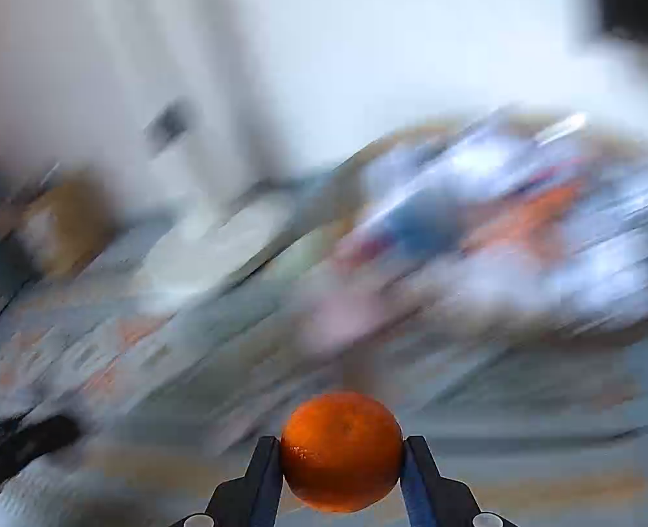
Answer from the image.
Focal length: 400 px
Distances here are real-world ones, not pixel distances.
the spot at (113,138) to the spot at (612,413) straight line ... 52.4 cm
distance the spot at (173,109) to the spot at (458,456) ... 40.6 cm
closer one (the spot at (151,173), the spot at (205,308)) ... the spot at (205,308)
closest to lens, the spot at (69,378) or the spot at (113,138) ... the spot at (69,378)
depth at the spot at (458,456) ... 16.1 cm
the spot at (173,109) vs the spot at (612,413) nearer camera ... the spot at (612,413)
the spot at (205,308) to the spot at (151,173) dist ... 22.8 cm
